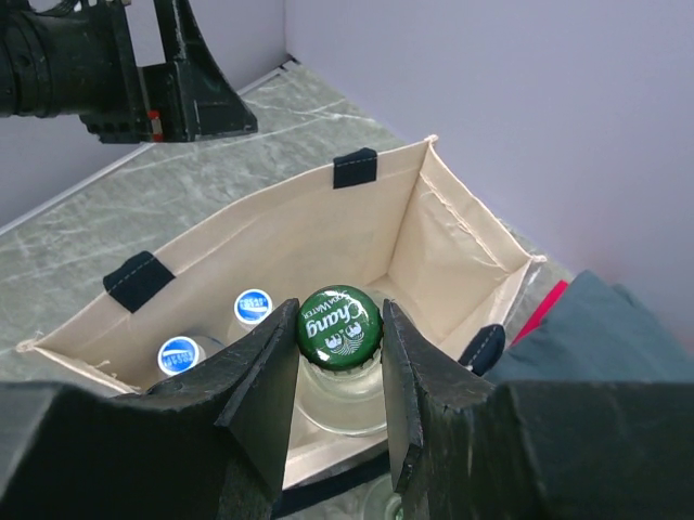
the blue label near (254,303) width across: 2.5 centimetres
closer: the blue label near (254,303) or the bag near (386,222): the blue label
